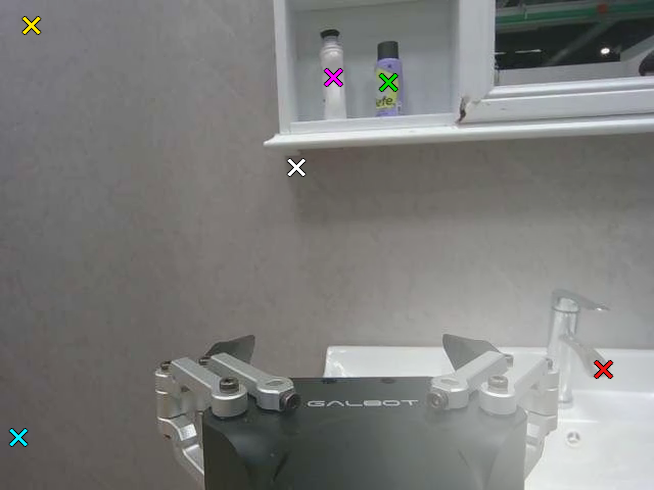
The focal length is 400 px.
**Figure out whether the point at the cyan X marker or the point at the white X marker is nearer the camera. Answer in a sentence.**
Between the point at the white X marker and the point at the cyan X marker, the one that comes first in depth is the point at the white X marker.

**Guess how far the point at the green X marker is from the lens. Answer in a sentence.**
The point at the green X marker sits 23 inches from the camera.

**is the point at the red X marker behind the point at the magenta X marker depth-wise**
no

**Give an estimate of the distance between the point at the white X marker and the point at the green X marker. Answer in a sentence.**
The estimated distance from the point at the green X marker to the point at the white X marker is 8 inches.

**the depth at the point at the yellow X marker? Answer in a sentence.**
Judging by eye, the point at the yellow X marker is 28 inches from the camera.

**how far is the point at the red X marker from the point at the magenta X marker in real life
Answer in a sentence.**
Between the point at the magenta X marker and the point at the red X marker, the distance is 22 inches.

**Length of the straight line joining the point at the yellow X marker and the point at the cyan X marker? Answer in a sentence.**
The estimated distance from the point at the cyan X marker to the point at the yellow X marker is 33 inches.

